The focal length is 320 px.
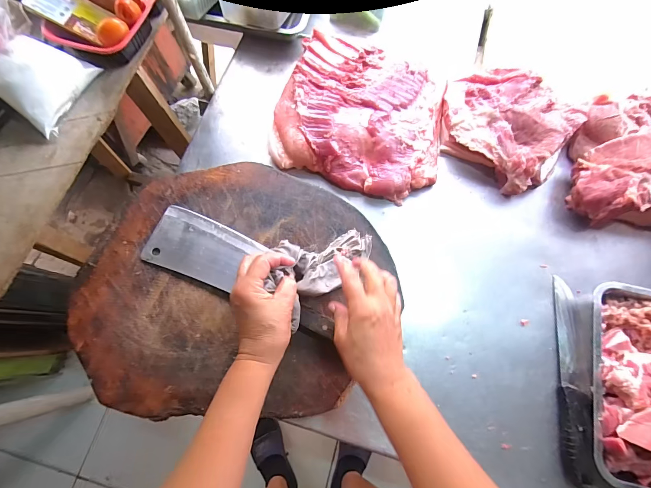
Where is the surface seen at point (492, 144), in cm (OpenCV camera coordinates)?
(31.5, -18.7, 60.5)

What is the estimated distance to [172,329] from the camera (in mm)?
452

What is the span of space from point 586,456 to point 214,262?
626 millimetres

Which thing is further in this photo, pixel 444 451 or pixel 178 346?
pixel 178 346

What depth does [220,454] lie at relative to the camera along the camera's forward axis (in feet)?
0.96

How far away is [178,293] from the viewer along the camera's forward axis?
1.526 feet

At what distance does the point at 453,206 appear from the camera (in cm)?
62.9

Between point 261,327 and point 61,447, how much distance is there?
1.30 meters

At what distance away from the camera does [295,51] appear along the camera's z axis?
71.4 cm

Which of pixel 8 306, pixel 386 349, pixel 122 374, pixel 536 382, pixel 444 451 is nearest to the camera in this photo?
pixel 444 451

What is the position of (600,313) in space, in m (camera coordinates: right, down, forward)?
(0.459, 0.115, 0.535)

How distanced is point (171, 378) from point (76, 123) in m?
0.41

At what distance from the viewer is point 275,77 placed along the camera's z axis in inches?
27.76

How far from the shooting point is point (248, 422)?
1.039 ft

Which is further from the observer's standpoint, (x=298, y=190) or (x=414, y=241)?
(x=414, y=241)

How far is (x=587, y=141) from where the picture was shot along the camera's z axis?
626 mm

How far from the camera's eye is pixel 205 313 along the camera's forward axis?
0.46 m

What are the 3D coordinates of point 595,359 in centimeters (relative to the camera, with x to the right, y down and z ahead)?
(43.6, 18.6, 51.8)

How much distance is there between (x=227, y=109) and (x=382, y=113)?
32.4 centimetres

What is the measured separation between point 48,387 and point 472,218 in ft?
5.16

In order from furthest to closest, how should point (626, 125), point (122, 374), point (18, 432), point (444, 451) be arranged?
point (18, 432)
point (626, 125)
point (122, 374)
point (444, 451)

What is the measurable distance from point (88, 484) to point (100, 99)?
1.23 meters
